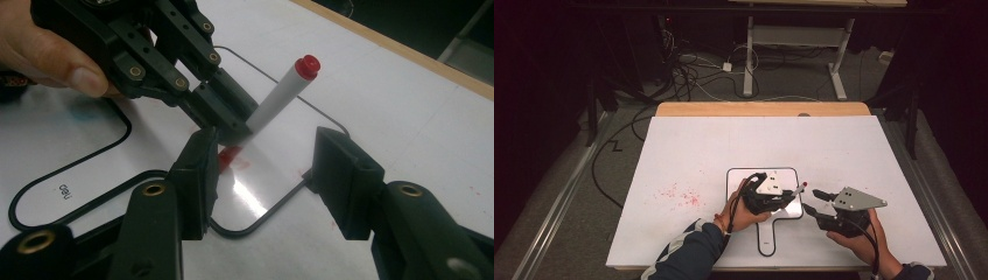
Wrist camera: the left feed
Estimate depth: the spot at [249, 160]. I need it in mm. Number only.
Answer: 208
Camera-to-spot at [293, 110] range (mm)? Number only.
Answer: 259
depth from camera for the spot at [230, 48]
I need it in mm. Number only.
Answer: 332
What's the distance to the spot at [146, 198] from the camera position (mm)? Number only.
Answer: 68
